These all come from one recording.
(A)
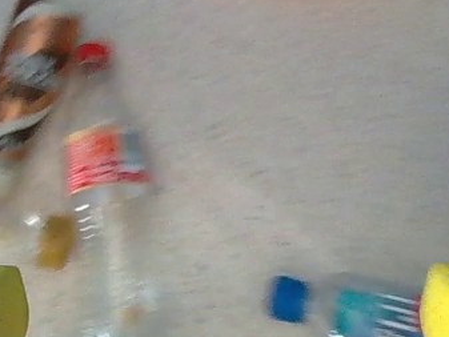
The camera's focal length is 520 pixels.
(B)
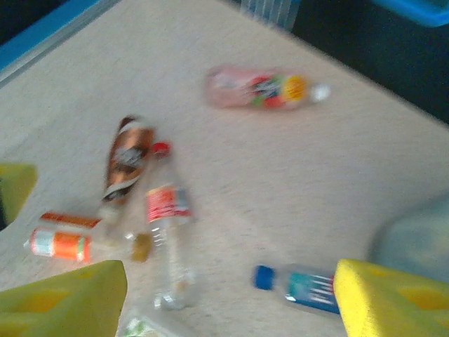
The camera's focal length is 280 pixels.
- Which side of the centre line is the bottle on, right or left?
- Right
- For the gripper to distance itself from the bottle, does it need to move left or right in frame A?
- Left
